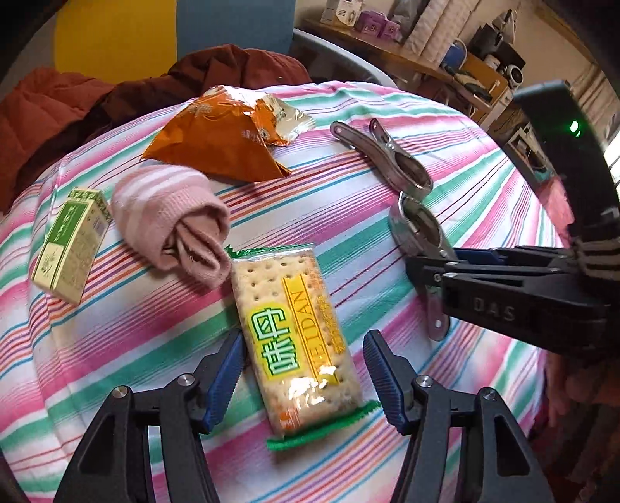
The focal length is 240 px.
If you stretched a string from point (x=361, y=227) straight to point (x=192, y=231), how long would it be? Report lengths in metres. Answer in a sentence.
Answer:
I get 0.115 m.
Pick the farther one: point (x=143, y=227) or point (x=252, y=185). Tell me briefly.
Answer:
point (x=252, y=185)
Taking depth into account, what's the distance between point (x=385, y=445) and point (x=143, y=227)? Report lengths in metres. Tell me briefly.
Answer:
roughly 0.182 m
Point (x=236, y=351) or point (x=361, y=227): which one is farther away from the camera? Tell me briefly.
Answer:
Point (x=361, y=227).
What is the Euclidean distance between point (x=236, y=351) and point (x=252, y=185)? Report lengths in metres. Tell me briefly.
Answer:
Somewhere around 0.116 m.
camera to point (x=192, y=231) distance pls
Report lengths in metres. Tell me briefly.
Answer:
0.107 m or so.
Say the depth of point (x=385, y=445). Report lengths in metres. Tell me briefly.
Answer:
Maybe 0.106 m.
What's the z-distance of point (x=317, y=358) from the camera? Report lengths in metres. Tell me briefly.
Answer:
0.103 m.
